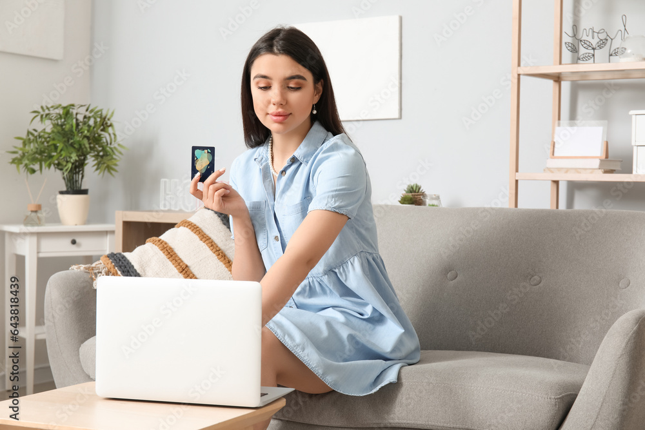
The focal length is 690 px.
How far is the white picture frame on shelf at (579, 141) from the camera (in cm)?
219.7
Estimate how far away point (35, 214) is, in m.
2.96
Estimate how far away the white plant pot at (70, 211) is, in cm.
308.6
